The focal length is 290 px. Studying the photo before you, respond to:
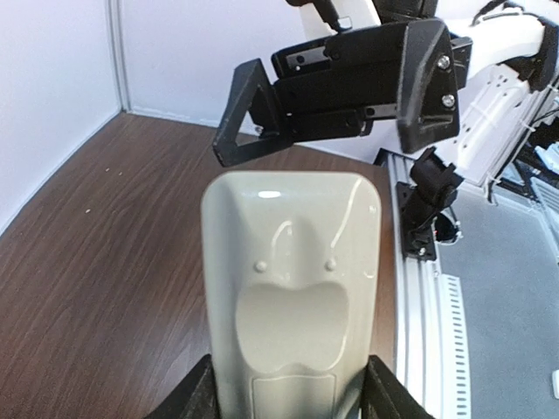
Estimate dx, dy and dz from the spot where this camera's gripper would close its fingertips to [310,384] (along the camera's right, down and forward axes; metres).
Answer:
(0.005, -0.007, -0.021)

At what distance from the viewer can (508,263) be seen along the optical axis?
50.4 cm

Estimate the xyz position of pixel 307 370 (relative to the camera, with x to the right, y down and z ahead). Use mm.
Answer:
(5, 41, 72)

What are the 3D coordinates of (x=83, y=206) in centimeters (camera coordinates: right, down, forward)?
(-36.9, -2.2, 44.6)

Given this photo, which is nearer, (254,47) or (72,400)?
(72,400)

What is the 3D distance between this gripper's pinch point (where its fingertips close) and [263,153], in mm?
122

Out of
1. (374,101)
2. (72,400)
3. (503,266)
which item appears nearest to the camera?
(374,101)

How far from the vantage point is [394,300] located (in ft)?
1.378

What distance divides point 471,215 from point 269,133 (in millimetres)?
589

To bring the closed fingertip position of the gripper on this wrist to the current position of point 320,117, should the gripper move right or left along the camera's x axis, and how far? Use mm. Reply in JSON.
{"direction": "right", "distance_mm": 21}

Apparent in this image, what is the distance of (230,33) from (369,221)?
63.5 centimetres

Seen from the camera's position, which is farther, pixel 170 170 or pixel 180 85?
pixel 180 85

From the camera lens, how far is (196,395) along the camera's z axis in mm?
69

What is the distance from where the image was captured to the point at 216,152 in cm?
14.0

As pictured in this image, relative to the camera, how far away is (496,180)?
63.5 cm

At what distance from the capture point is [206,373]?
0.260ft

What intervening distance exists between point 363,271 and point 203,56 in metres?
0.682

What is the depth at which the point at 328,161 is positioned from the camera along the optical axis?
0.630 metres

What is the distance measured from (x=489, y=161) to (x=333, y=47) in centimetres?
68.8

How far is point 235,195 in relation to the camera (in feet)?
0.231

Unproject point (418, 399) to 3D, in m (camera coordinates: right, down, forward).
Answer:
(0.177, 0.242, 0.316)

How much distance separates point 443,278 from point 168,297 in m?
0.443

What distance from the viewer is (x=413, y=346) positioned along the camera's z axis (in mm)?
369

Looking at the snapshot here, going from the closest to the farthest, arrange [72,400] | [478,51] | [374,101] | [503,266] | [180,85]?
1. [374,101]
2. [478,51]
3. [72,400]
4. [503,266]
5. [180,85]

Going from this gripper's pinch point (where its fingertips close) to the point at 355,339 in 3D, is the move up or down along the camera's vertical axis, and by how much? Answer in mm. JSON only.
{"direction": "up", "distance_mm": 20}

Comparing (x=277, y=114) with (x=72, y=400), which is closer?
(x=277, y=114)

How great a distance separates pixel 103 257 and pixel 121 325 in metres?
0.120
